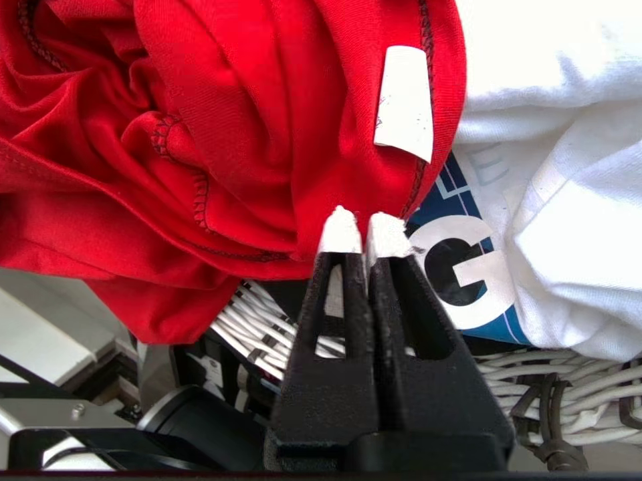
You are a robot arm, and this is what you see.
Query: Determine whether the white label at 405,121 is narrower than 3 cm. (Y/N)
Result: Y
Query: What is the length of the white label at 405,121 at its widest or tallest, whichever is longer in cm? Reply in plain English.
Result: The maximum extent of the white label at 405,121 is roughly 2.6 cm.
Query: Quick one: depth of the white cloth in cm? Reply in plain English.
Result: The range from the camera to the white cloth is 10.3 cm.
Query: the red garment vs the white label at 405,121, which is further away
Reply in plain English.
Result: Of the pair the red garment and the white label at 405,121, the one farther out is the red garment.
